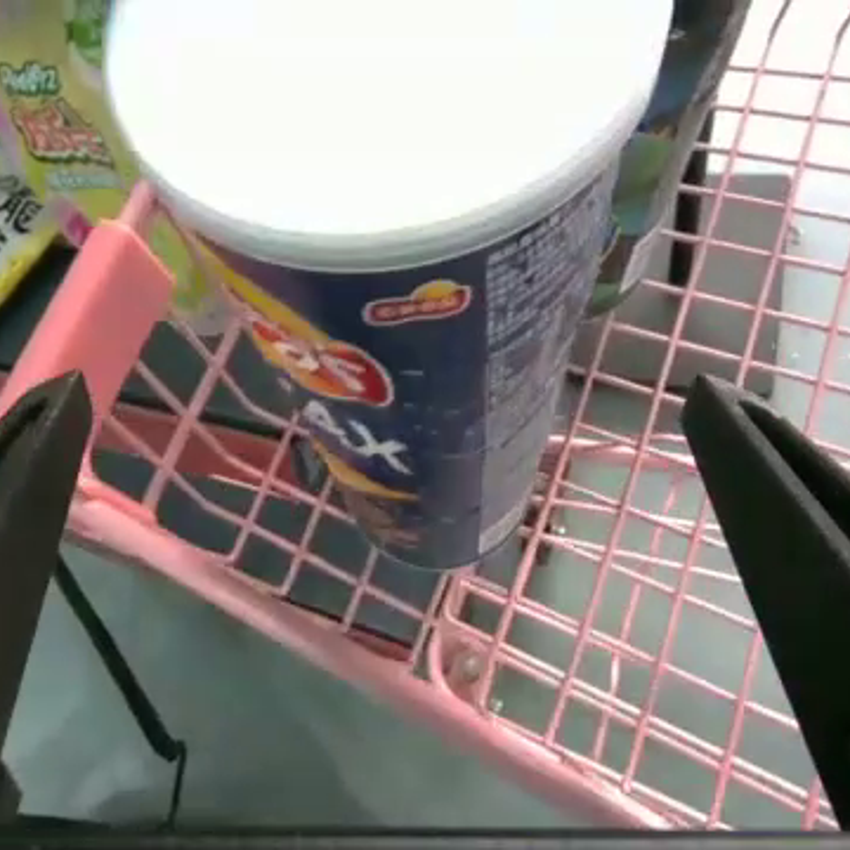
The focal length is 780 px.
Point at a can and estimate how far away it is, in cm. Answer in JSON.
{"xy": [378, 175], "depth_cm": 8.2}
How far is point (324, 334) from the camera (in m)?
0.109
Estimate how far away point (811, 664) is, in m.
0.089
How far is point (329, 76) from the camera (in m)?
0.088
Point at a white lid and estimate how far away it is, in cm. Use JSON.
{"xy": [362, 131], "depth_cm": 8.4}
